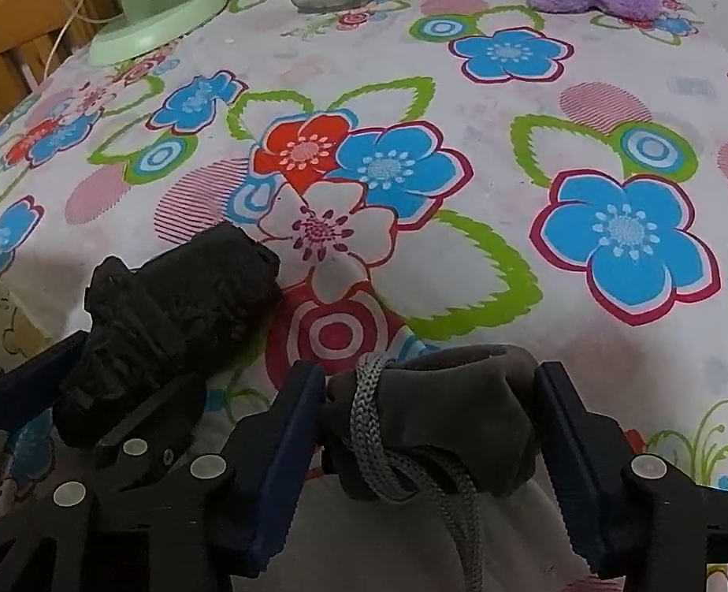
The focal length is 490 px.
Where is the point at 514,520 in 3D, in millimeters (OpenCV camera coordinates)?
(41, 65, 124)

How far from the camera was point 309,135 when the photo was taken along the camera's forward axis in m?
0.255

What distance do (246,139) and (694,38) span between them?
1.138ft

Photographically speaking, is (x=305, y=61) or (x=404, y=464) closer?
(x=404, y=464)

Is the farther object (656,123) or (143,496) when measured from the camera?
(656,123)

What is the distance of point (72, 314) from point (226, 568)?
0.186 meters

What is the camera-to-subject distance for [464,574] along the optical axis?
114mm

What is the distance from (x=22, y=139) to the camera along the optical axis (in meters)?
0.358

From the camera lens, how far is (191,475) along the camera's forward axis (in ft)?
0.259

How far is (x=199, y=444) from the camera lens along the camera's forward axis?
0.513ft

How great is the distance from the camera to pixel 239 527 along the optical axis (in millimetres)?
71

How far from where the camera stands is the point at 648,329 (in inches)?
5.91

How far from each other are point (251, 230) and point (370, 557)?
146 millimetres

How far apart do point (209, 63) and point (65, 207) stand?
0.571ft

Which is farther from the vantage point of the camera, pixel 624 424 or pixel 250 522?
pixel 624 424

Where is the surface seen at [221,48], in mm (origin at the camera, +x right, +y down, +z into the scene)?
(-130, -209, 370)

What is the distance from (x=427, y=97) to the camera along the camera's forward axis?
26.1cm

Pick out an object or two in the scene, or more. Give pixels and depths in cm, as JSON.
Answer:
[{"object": "grey drawstring pouch", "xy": [455, 420], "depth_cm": 9.9}]
